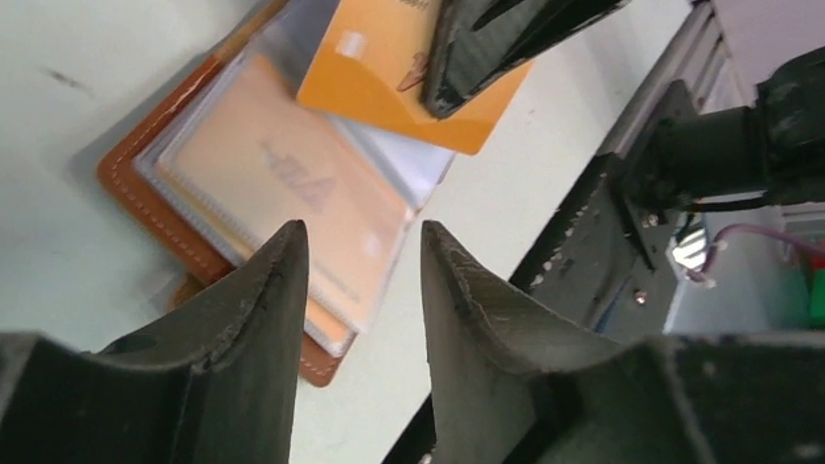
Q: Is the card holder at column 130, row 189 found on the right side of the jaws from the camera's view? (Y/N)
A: N.
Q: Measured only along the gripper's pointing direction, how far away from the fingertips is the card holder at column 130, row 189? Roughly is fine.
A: 14 millimeters.
